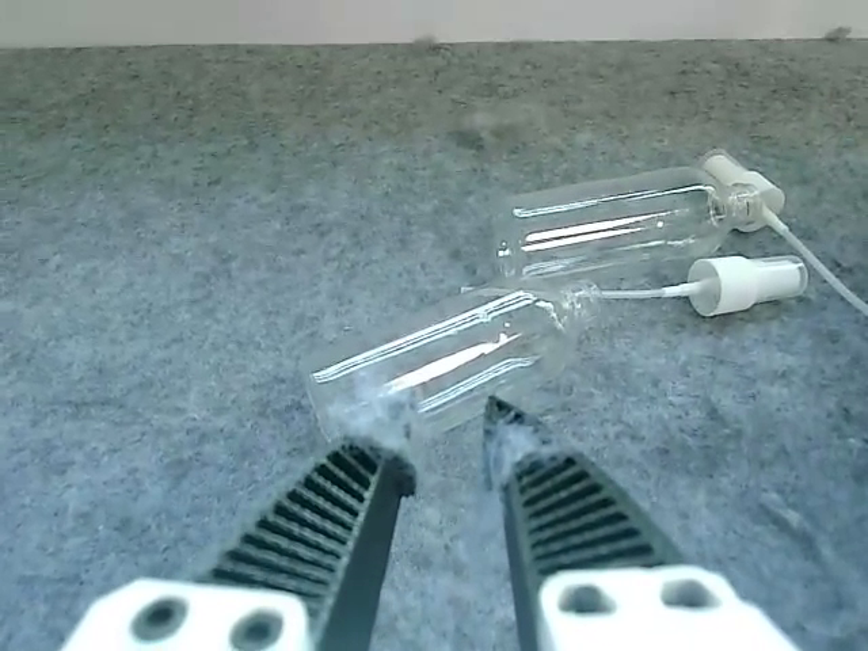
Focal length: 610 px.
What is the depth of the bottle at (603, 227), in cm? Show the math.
Physical size ≈ 12.7 cm
Edges: (497, 252), (776, 188)
Size in pixels = √((776 - 497)² + (252 - 188)²) = 286 px
Depth = focal length × physical size / size in pixels = 610 × 12.7 / 286 = 27.1 cm
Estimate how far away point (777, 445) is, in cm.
21.4
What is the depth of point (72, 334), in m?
0.262
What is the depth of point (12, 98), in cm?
39.8
